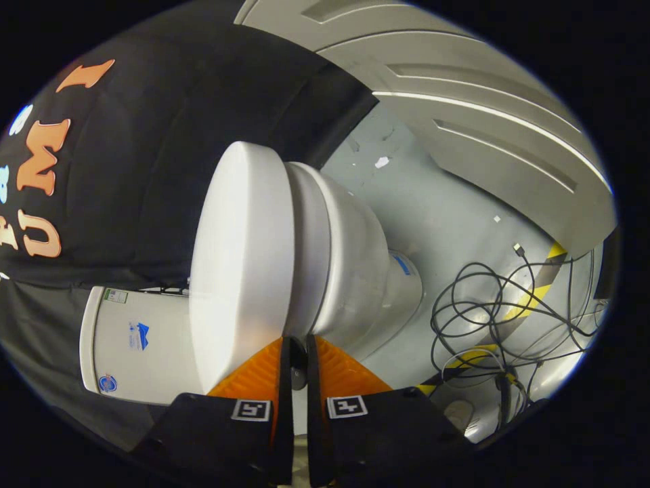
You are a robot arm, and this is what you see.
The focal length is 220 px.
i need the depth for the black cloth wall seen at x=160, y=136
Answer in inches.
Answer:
About 21.4in.
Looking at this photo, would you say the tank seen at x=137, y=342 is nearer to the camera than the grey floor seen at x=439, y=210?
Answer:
Yes.
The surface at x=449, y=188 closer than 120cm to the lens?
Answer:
Yes.
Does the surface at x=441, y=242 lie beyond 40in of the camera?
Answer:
No.
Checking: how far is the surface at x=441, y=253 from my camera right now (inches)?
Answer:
About 20.2in.
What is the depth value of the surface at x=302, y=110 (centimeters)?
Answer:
About 75.0cm.
